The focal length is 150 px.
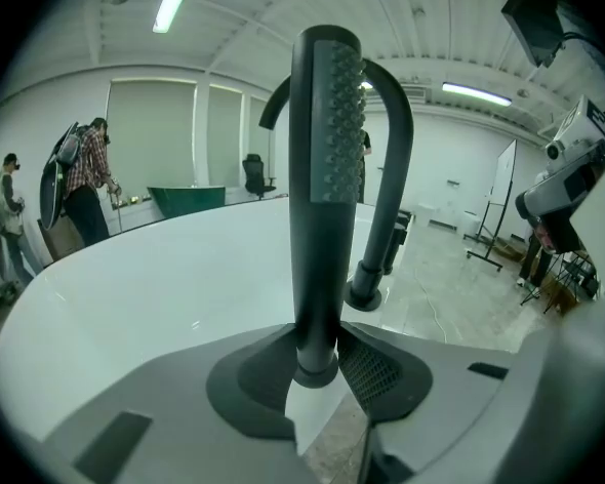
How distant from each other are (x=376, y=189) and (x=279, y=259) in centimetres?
377.1

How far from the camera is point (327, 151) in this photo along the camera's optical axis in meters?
0.069

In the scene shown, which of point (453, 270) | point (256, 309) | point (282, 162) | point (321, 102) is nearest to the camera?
point (321, 102)

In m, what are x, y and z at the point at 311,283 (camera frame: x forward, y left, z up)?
(0.082, -0.005, -0.023)

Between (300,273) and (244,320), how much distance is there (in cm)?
71.8

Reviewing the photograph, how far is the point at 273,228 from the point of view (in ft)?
2.707

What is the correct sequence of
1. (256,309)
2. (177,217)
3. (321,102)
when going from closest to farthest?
1. (321,102)
2. (177,217)
3. (256,309)

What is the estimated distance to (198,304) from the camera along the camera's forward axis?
591 millimetres

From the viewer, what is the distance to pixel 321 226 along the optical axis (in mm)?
75

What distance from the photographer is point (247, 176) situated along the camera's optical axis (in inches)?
117.47

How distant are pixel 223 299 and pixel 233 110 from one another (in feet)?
12.055

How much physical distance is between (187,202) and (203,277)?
6.618ft

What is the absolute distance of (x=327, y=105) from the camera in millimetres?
62

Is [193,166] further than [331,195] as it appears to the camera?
Yes

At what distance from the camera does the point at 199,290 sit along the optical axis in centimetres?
59.1

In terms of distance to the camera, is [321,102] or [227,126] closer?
[321,102]

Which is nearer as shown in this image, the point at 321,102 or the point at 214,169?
the point at 321,102

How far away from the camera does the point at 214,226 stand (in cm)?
60.4

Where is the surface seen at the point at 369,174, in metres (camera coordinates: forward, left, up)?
(3.666, -1.741, 1.775)

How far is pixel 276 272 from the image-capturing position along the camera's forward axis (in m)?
0.896

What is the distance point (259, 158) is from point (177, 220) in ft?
10.579

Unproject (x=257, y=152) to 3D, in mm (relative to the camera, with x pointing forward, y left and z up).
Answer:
(3302, 1061, 2107)

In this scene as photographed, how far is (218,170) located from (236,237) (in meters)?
2.932
